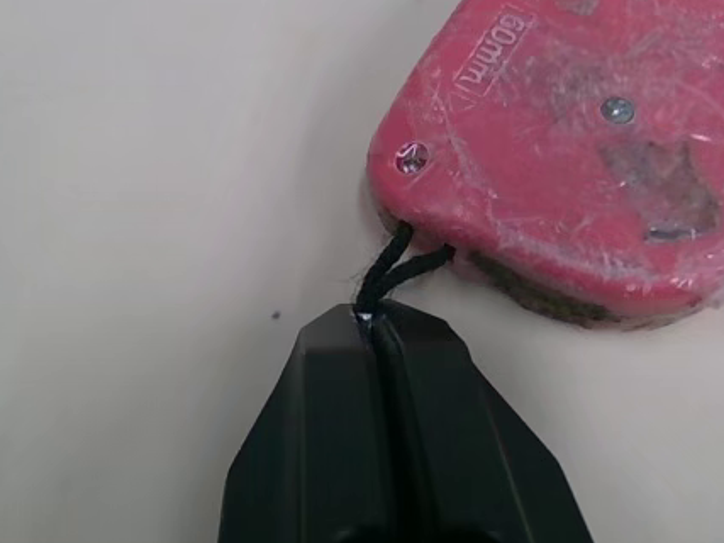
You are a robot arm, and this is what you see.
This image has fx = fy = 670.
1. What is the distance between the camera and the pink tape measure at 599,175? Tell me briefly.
The pink tape measure at 599,175 appears at a camera distance of 9.8 cm.
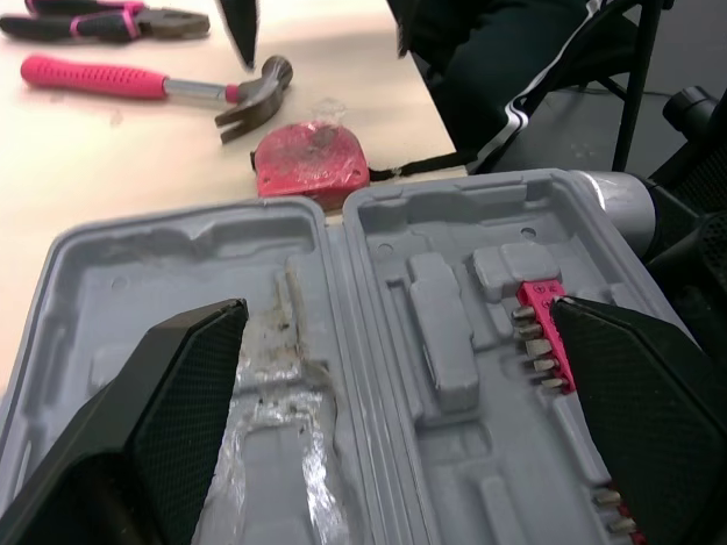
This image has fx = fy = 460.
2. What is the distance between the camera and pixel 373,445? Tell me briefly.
Pixel 373,445 appears at a camera distance of 14.8 cm.
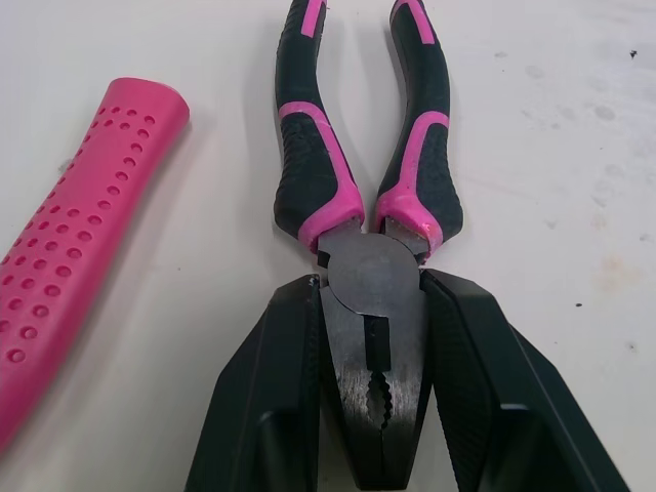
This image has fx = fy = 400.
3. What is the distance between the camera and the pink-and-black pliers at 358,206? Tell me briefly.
The pink-and-black pliers at 358,206 appears at a camera distance of 10.0 cm.
